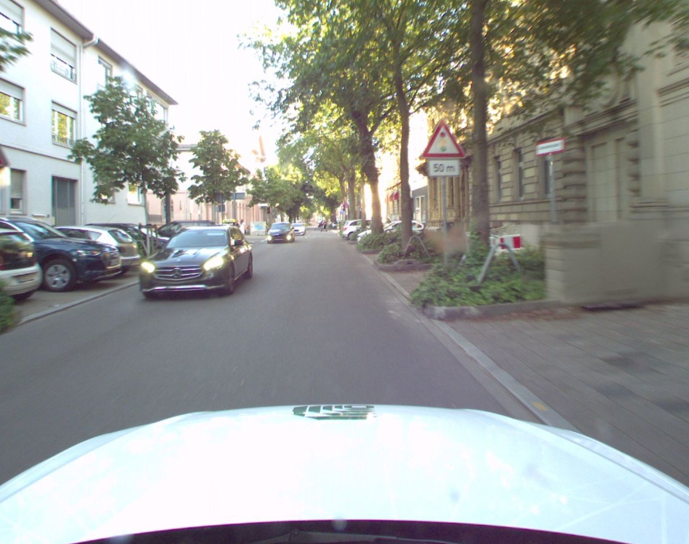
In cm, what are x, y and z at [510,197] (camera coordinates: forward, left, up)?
(2175, -712, 324)

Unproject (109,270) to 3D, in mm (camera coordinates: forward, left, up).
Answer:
(11954, 5629, 80)

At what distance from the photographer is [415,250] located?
16.0m

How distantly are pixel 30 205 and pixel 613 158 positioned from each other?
20.9 meters

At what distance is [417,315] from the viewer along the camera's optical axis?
319 inches

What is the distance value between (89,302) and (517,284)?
8.19 metres

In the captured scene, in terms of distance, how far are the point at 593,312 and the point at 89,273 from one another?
32.8 ft

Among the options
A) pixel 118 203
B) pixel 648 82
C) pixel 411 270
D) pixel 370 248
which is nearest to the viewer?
pixel 648 82

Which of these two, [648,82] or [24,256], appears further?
[648,82]

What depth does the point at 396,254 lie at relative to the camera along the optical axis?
16.1m

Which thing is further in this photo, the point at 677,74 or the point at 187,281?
the point at 677,74

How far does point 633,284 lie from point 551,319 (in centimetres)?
165

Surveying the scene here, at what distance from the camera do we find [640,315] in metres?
7.11

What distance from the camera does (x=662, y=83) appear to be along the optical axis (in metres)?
11.7

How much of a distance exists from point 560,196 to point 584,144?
192cm

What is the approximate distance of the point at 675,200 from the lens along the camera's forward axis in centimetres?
1168

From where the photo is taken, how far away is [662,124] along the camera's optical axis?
11.8 metres

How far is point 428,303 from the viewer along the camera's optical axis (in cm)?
825

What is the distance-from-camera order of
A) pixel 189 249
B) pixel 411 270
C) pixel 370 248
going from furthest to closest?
1. pixel 370 248
2. pixel 411 270
3. pixel 189 249

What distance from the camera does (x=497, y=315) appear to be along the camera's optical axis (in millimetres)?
7668

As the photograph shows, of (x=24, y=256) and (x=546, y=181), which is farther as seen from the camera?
(x=546, y=181)

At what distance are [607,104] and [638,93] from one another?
1.99 metres

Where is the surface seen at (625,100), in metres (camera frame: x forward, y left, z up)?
(13.63, -7.68, 4.68)
